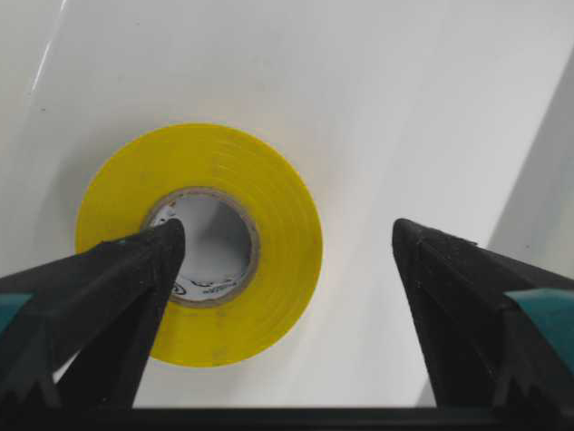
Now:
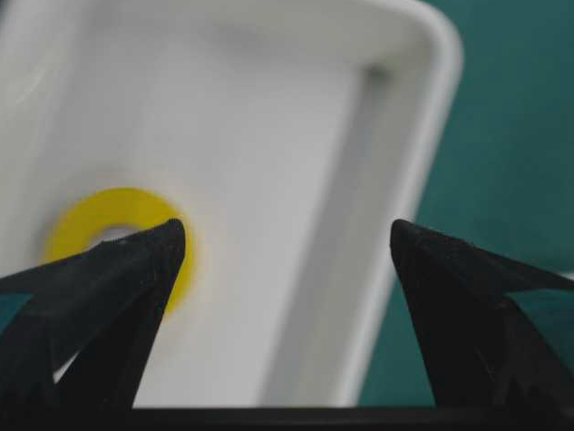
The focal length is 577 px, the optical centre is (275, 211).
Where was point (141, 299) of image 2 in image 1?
on the gripper
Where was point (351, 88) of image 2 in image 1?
out of view
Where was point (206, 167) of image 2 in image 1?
[333, 95]
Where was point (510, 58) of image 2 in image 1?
out of view
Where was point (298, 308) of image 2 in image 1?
hidden
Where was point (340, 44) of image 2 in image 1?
out of view
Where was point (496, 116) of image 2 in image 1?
out of view
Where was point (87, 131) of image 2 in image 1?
[138, 11]
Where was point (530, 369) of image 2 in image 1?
on the gripper
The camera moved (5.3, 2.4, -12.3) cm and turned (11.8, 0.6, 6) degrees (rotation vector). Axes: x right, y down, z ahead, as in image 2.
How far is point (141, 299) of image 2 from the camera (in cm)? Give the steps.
Match in image 1: it moves with the camera, so can't triangulate
Estimated depth ≈ 14.1 cm
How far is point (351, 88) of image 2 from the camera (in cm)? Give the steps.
Match in image 1: out of view, so can't triangulate
Estimated depth ≈ 32.2 cm
